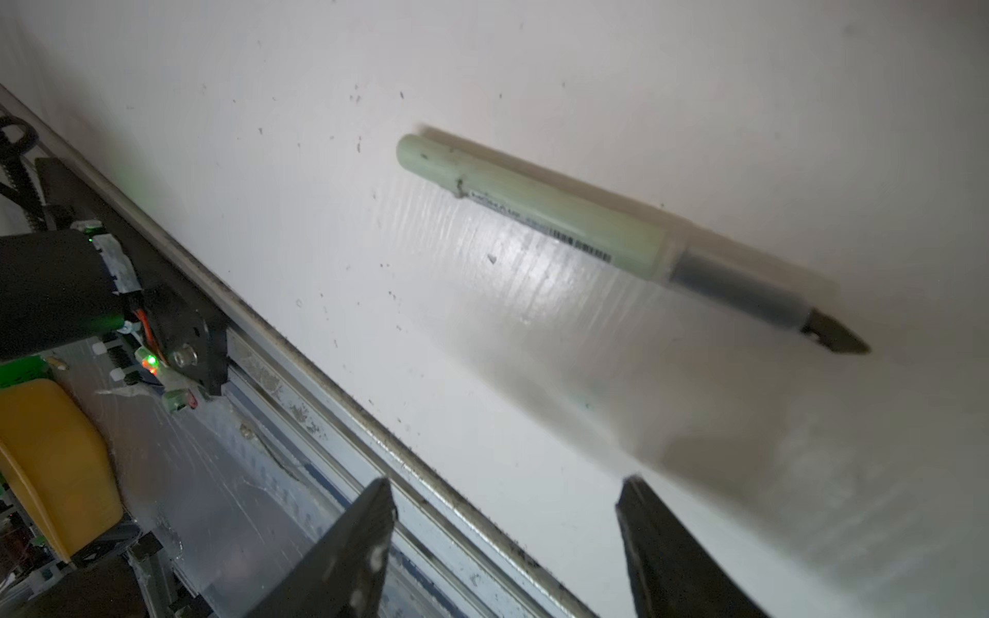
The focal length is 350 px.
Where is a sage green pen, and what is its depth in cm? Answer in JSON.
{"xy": [640, 247], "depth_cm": 8.4}
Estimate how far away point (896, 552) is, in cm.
8.3
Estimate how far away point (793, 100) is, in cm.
6.8
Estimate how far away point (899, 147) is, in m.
0.063
